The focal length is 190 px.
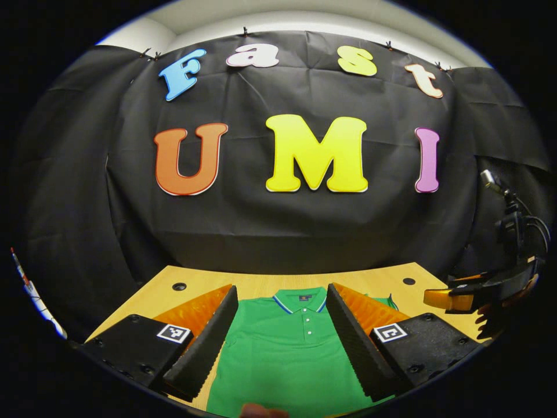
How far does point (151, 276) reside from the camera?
2.060ft

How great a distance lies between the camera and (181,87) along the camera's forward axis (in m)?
0.501

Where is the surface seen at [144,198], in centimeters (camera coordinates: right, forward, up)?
(-50.9, 56.8, 4.9)

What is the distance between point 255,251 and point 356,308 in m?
0.524

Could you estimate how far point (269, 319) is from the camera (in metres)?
0.385

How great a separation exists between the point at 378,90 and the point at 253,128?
1.673 ft

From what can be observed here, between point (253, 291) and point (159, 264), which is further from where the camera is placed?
point (159, 264)

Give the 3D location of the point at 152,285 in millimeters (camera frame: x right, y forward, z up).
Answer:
(-433, 476, -290)

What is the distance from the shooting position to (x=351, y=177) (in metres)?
0.540

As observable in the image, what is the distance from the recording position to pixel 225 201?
0.571m

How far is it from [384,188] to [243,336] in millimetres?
629

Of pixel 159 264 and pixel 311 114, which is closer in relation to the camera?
pixel 311 114

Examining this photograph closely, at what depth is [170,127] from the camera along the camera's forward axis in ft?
1.744

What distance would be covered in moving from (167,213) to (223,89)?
54.0 centimetres

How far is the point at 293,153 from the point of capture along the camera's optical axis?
0.540 metres

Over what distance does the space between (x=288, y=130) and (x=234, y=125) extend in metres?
0.174

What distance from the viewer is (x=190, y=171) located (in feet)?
1.832

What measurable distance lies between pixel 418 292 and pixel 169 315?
663mm

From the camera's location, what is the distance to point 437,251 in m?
0.565

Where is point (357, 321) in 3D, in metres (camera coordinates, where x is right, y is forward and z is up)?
(0.044, 0.079, -0.072)
